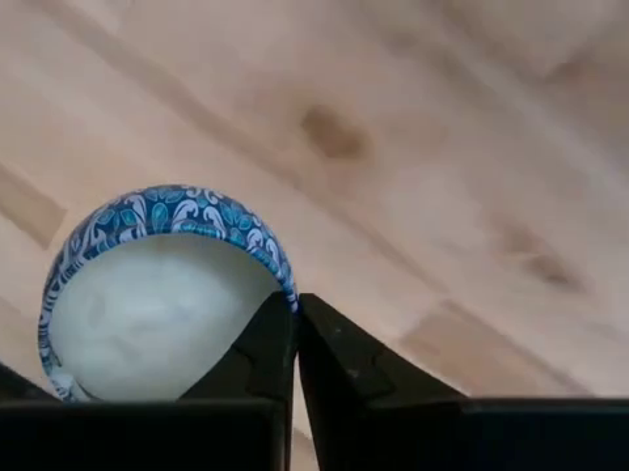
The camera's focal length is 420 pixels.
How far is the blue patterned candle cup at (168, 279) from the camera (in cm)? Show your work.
Real size ~ 6.1 cm
Opposite edges: (45, 370), (256, 216)
Size in pixels = sqrt((256 - 45)**2 + (370 - 216)**2) = 261 px
Depth = focal length * real size / size in pixels = 420 * 6.1 / 261 = 9.8 cm
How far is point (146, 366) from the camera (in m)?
0.10
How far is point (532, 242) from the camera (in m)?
0.20
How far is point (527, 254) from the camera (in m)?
0.21
